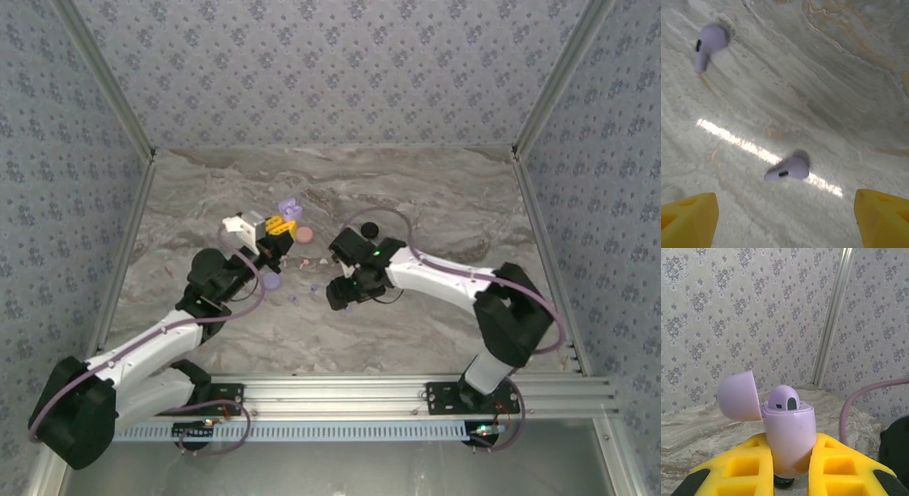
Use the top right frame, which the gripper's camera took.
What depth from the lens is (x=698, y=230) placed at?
0.247 feet

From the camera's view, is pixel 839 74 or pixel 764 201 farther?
pixel 764 201

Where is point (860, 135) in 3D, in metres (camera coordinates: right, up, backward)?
(0.049, -0.007, -0.131)

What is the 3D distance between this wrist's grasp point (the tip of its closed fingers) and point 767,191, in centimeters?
6.4

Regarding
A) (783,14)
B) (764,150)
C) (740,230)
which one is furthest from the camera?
(740,230)

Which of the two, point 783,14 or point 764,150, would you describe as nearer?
point 783,14

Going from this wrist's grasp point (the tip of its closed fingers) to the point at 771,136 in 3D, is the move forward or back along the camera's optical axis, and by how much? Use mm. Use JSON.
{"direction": "forward", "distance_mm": 49}

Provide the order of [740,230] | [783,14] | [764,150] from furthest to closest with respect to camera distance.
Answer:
[740,230]
[764,150]
[783,14]

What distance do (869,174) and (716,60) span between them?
130 mm

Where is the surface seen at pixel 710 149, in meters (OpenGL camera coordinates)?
(-0.057, -0.020, -0.154)

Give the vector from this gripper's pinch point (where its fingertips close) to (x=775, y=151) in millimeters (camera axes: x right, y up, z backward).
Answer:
(-7, 16, -51)

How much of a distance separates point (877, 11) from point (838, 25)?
0.02m

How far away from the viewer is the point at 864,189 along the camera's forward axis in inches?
3.49

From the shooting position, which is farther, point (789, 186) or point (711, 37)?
point (789, 186)

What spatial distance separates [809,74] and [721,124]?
0.237 feet

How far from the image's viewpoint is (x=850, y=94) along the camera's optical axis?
12.7 cm

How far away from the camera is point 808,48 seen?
0.410 feet

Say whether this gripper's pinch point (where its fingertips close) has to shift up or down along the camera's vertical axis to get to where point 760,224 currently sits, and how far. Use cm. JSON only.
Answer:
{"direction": "down", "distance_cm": 4.6}

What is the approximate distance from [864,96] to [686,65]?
0.403 ft

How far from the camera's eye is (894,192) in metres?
0.14

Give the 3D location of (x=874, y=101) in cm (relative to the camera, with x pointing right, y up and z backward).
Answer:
(5.5, 1.4, -12.5)

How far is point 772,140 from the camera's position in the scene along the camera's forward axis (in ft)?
0.47

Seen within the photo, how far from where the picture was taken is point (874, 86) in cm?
12.3

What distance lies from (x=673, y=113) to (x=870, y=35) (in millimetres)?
146

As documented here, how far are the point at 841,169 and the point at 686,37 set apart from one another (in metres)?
0.14

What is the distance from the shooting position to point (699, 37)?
12.3cm

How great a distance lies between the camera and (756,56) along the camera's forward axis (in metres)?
0.13
